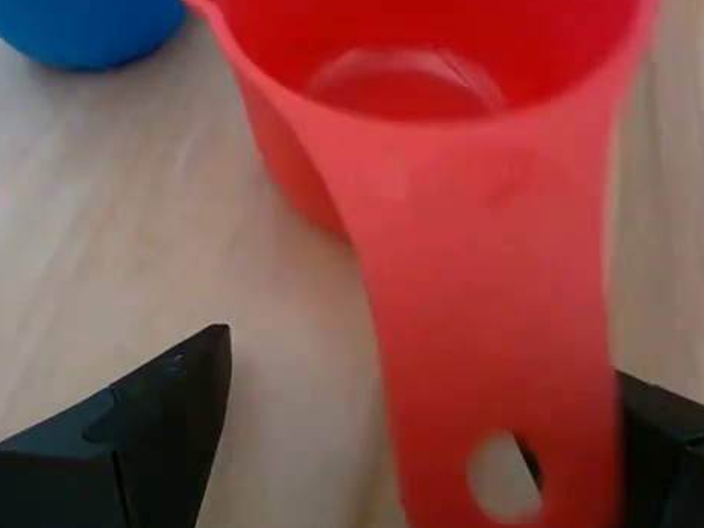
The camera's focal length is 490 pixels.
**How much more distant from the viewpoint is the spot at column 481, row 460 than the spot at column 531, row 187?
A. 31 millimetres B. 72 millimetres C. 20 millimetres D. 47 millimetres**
A. 31 millimetres

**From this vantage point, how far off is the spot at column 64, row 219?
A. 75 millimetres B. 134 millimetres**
B. 134 millimetres

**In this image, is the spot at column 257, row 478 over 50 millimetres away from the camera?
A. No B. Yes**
B. Yes

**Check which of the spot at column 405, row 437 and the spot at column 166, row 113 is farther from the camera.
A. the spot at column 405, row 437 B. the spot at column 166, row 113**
B. the spot at column 166, row 113

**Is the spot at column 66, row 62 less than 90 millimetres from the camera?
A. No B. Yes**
A. No

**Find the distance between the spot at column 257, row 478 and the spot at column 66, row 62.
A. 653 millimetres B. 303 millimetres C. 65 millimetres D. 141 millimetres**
D. 141 millimetres

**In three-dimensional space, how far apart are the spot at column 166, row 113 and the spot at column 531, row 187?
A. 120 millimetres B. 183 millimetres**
A. 120 millimetres

